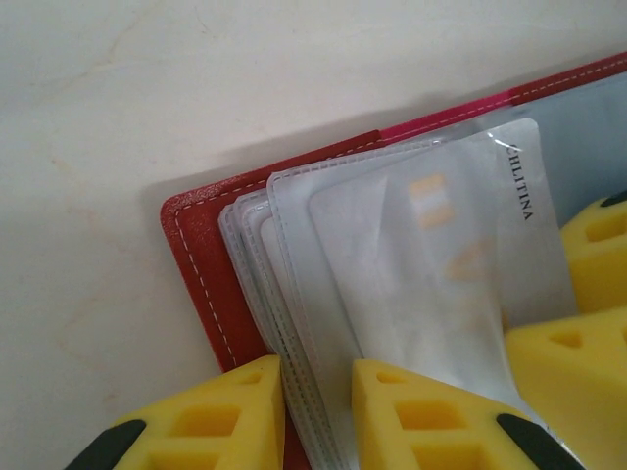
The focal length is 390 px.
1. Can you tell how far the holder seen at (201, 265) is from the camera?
8.9 centimeters
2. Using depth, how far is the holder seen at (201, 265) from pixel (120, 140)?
3.4 centimeters
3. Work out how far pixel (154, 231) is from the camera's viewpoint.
9.1 centimeters
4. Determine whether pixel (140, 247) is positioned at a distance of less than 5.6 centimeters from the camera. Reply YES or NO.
NO
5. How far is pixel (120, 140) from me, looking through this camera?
8.8 centimeters
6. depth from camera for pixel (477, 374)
9.6 centimeters
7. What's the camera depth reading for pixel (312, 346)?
9.0 centimeters
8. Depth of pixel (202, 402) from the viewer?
7.0 centimeters
